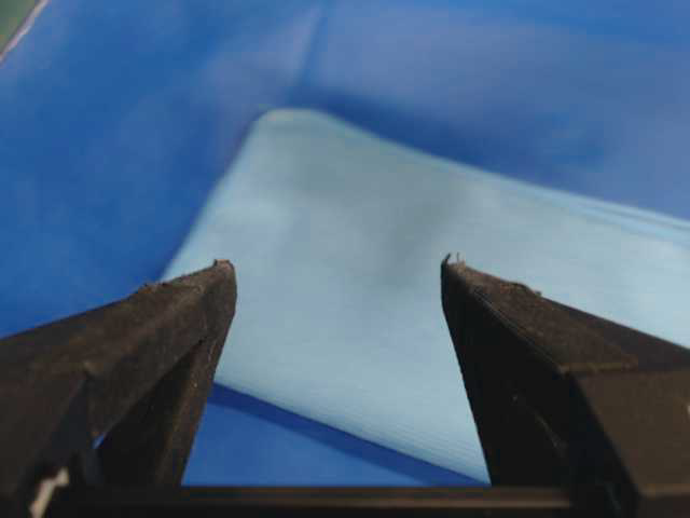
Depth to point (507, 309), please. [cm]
11.0cm
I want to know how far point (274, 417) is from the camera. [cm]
26.9cm
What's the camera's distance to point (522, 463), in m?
0.113m
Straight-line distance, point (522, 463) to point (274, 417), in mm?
167mm
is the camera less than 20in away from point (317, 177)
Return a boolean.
True
